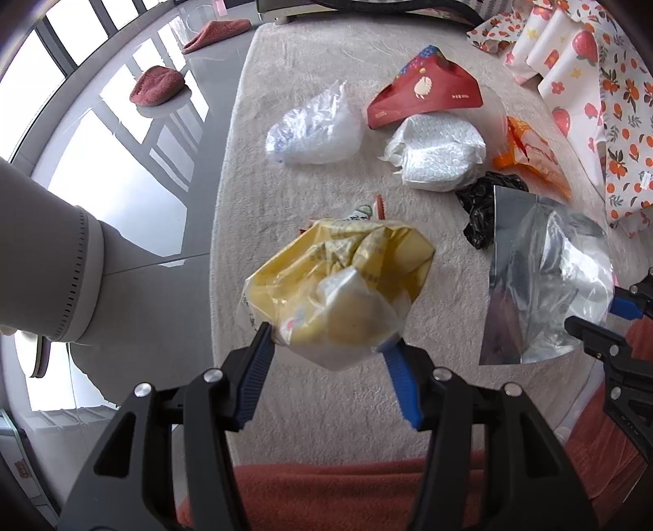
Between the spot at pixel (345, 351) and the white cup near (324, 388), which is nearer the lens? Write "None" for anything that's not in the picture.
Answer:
None
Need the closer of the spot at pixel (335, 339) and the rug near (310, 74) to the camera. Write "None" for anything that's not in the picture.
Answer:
the spot at pixel (335, 339)
